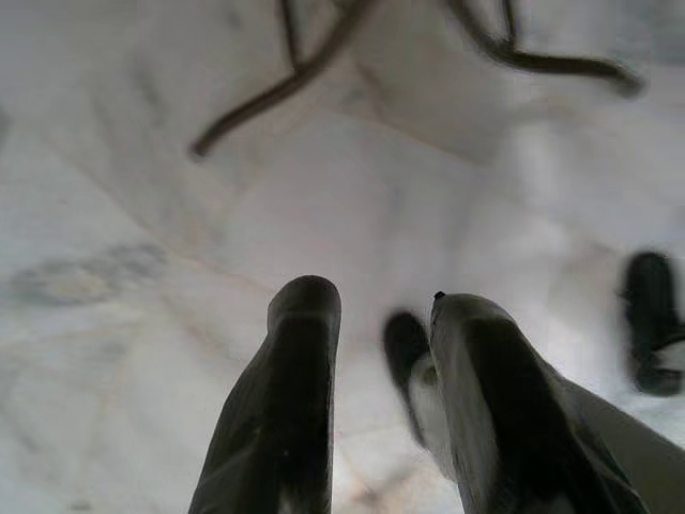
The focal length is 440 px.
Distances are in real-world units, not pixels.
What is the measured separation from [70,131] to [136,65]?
0.608 feet

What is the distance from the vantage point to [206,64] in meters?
0.838

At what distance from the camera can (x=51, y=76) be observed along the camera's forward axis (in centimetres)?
86.7

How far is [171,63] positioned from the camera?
854mm

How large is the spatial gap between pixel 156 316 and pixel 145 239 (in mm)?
138

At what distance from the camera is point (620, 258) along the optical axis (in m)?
0.789

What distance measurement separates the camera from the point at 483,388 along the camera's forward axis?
0.069 m

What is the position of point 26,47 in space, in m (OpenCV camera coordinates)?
(-0.630, -0.410, 0.855)

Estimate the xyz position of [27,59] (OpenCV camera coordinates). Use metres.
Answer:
(-0.631, -0.389, 0.858)

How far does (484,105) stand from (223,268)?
558 mm

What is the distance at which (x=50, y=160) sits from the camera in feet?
2.791

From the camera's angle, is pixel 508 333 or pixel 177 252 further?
pixel 177 252

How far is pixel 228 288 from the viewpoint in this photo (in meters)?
0.771

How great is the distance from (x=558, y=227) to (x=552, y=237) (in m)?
0.020

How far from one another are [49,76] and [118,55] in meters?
0.144

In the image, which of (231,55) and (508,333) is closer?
(508,333)

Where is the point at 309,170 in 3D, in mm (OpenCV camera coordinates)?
(-65, -153, 781)

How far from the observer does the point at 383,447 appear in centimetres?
79.6

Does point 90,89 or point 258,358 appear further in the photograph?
point 90,89

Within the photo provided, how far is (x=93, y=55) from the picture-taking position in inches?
34.12

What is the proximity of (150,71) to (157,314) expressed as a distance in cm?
48.2
